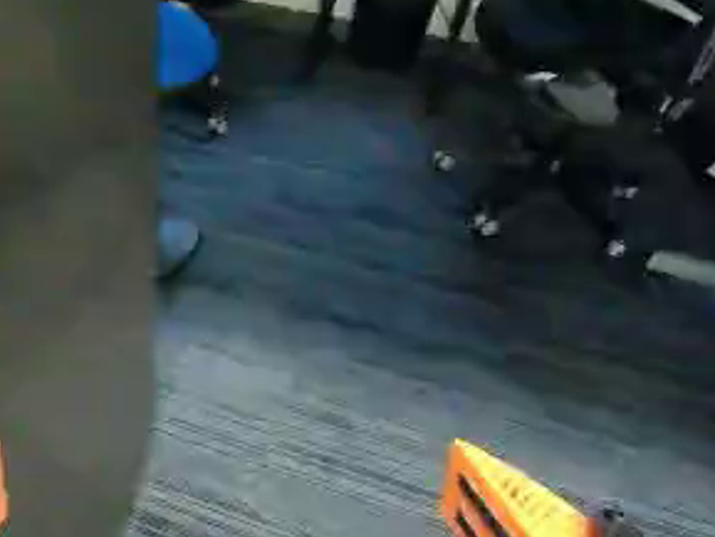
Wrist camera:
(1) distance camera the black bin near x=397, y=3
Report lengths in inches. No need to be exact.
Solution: Around 103 in
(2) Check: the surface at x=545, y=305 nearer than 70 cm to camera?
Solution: No
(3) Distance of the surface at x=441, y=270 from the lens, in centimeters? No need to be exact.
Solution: Around 170 cm
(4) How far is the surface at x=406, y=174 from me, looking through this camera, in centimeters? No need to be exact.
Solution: Around 207 cm
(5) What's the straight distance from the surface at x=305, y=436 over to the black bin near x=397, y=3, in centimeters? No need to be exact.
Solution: Around 202 cm
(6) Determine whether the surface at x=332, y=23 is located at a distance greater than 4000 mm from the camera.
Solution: No
